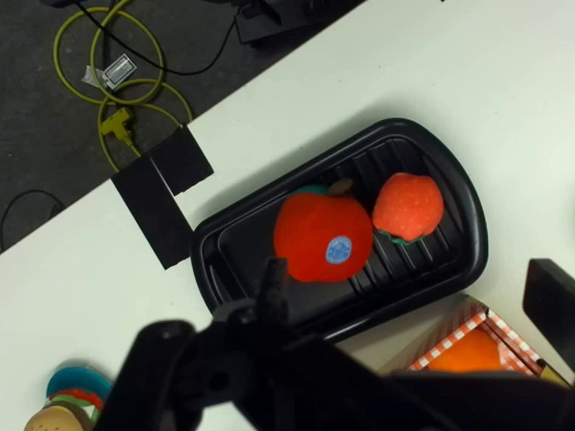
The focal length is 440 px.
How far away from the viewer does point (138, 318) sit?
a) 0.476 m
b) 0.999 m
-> a
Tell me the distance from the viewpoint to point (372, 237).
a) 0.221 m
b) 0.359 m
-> b
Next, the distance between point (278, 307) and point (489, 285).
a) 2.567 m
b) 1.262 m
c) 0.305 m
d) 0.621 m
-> c
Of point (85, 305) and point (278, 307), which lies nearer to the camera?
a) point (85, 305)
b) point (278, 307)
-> b
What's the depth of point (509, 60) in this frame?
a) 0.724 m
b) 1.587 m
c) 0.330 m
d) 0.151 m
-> c
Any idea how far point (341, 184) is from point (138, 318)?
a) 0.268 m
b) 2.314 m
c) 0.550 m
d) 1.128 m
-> a
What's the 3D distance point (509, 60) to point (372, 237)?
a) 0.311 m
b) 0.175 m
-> b
